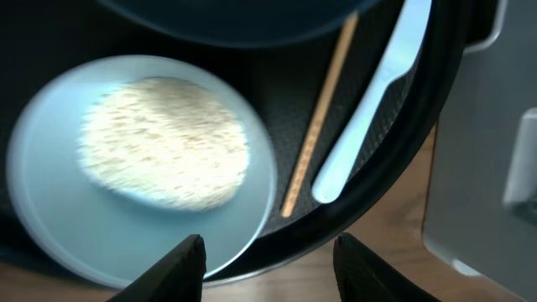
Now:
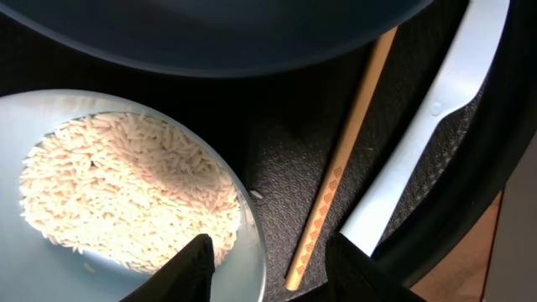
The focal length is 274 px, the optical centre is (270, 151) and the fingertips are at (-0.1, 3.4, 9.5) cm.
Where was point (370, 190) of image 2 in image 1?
[340, 138]
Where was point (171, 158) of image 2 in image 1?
[198, 112]
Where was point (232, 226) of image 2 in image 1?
[241, 165]
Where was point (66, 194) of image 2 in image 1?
[115, 142]
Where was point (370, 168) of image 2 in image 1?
[340, 122]
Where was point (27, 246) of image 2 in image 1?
[82, 186]
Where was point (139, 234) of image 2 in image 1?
[170, 174]
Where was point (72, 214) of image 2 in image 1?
[118, 159]
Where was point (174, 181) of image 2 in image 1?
[200, 129]
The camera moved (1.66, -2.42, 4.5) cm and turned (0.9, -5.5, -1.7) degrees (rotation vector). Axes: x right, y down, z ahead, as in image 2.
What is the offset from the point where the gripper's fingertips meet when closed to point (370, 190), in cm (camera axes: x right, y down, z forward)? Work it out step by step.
Match in image 1: (340, 138)
Lens distortion: small
Corrected for the turn = (340, 138) rotated by (-0.9, 5.5, 1.7) degrees = (369, 145)
Disparity in y = 145 − 190 = -45 px
Pixels from centre = 145 − 151 = -6 px
Depth = (focal length × move down − pixels from centre × move ahead) ÷ disparity = (274 × (-2.42) − (-6) × 4.5) ÷ (-45) = (-663.08 − (-27)) ÷ (-45) = -636.08 ÷ (-45) = 14.1 cm
Right of the camera = (x − centre x) × depth ÷ focal length = (370 − 270) × 14.1 ÷ 274 = 5.1 cm
Down from the camera = (y − centre y) × depth ÷ focal length = (190 − 151) × 14.1 ÷ 274 = 2.0 cm
Offset = (right, down, depth) − fingertips = (5.1, 2.0, 14.1) − (-0.1, 3.4, 9.5) = (5.2, -1.4, 4.6) cm
Between the fingers? no
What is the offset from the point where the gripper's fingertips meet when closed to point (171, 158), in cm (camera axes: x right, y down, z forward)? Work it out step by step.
Match in image 1: (198, 112)
Lens distortion: small
Corrected for the turn = (198, 112) rotated by (-0.9, 5.5, 1.7) degrees = (227, 115)
Disparity in x = 227 − 171 = 56 px
Pixels from centre = 227 − 270 = -43 px
Depth = (focal length × move right − pixels from centre × move ahead) ÷ disparity = (274 × 1.66 − (-43) × 4.5) ÷ 56 = (454.84 − (-193.5)) ÷ 56 = 648.34 ÷ 56 = 11.6 cm
Right of the camera = (x − centre x) × depth ÷ focal length = (171 − 270) × 11.6 ÷ 274 = -4.2 cm
Down from the camera = (y − centre y) × depth ÷ focal length = (158 − 151) × 11.6 ÷ 274 = 0.3 cm
Offset = (right, down, depth) − fingertips = (-4.2, 0.3, 11.6) − (-0.1, 3.4, 9.5) = (-4.1, -3.1, 2.1) cm
Between the fingers? no
